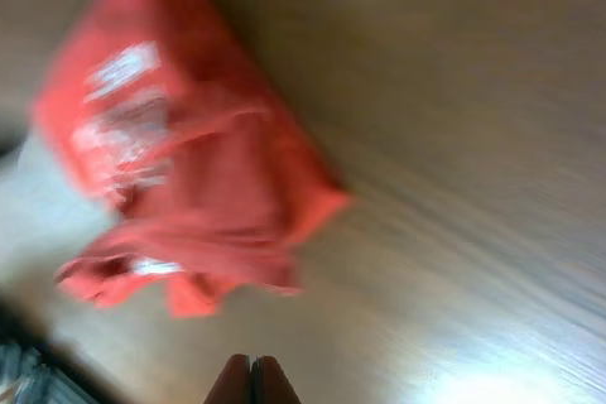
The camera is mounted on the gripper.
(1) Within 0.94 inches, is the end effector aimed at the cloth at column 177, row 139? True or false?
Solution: False.
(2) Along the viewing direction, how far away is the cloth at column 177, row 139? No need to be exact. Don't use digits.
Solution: Nine inches.
